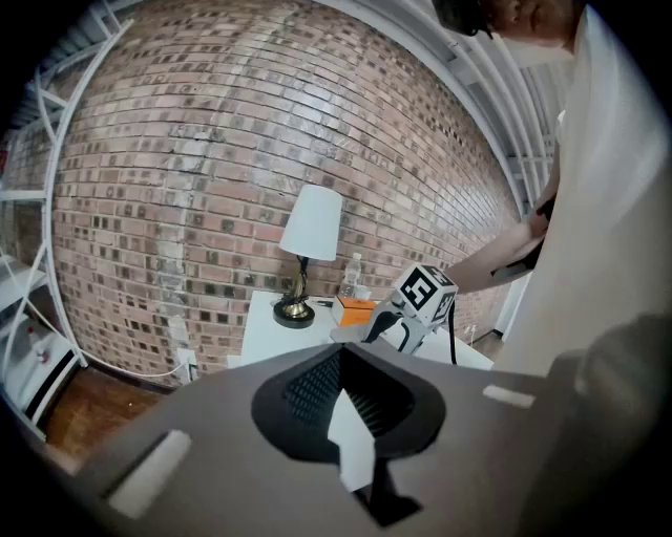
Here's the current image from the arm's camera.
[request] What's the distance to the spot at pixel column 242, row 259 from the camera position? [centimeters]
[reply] I'd say 58.8 cm.
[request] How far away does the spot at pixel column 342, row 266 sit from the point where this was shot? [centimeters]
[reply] Estimated at 76.1 cm.
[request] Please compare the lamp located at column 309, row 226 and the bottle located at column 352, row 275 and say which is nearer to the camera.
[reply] Should be the lamp.
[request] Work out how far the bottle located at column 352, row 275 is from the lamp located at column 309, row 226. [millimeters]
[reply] Roughly 280 mm.
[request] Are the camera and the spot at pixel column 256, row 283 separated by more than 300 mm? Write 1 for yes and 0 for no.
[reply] 1
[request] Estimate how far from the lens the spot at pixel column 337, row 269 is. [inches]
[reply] Maybe 29.7 in.
